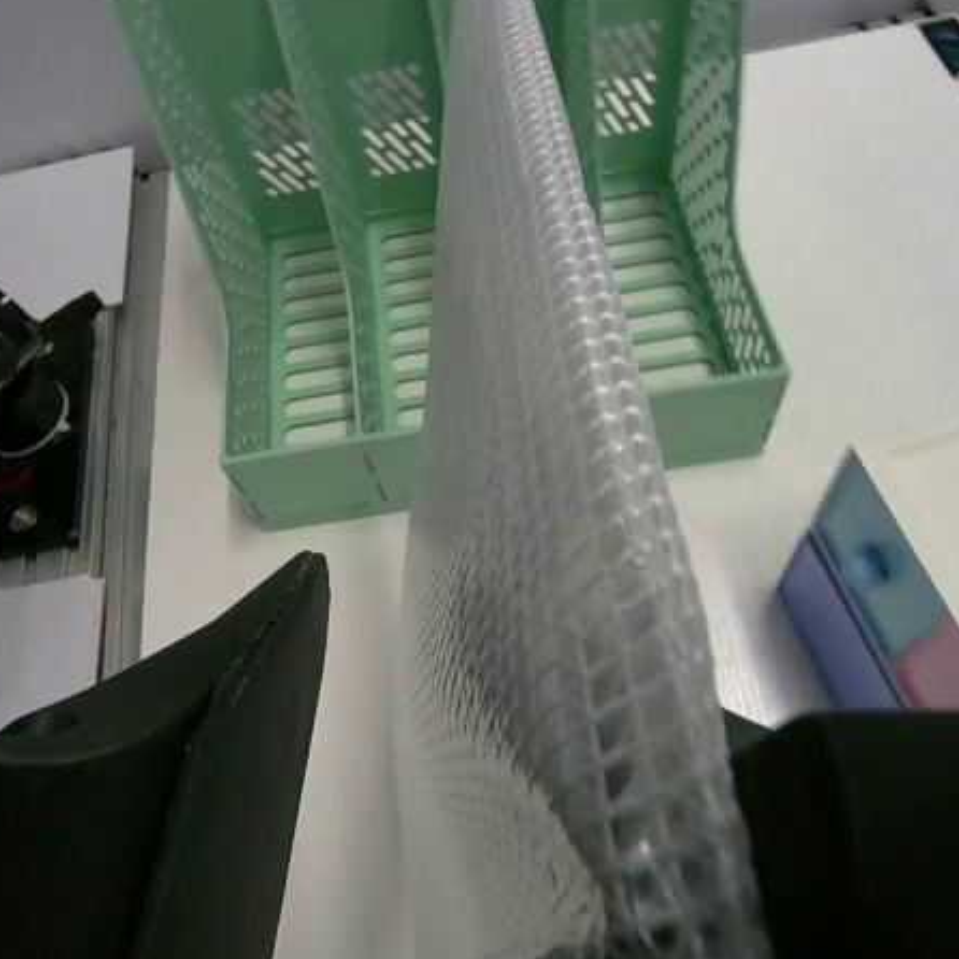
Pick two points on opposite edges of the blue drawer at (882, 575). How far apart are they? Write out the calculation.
Real size ≈ 7.4 cm
Edges: (832, 488), (918, 637)
Apparent size = sqrt((918 - 832)^2 + (637 - 488)^2) = 172 px
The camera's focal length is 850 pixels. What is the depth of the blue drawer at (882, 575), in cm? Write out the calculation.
Depth = focal length * real size / apparent size = 850 * 7.4 / 172 = 36.6 cm
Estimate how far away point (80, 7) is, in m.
0.66
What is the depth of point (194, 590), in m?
0.54
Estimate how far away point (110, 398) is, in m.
0.63
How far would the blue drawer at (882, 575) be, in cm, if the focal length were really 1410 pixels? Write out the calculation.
Depth = focal length * real size / apparent size = 1410 * 7.4 / 172 = 60.7 cm
